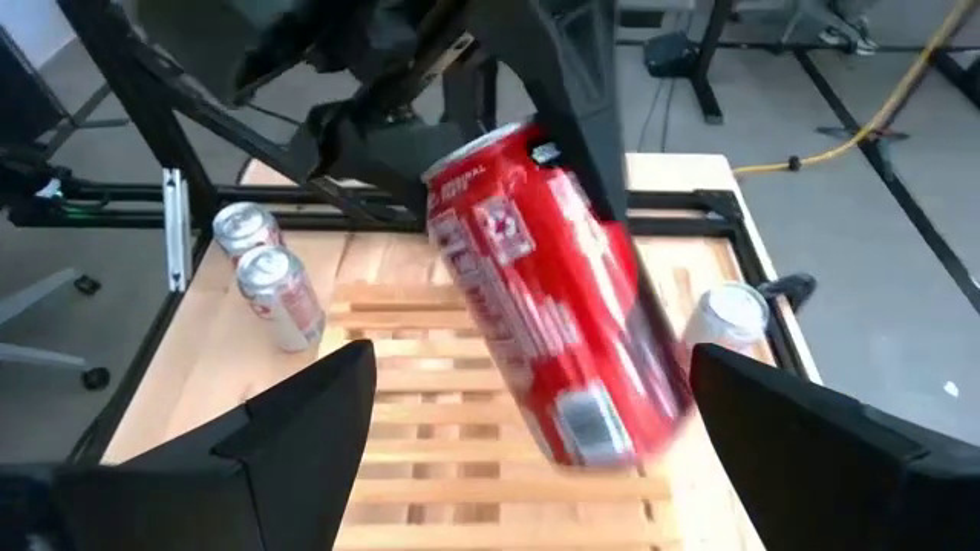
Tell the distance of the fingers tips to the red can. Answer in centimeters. 5.4 cm
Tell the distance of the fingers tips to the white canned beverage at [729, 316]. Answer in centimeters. 42.0 cm
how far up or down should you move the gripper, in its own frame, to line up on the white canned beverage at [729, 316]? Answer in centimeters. down 14.7 cm
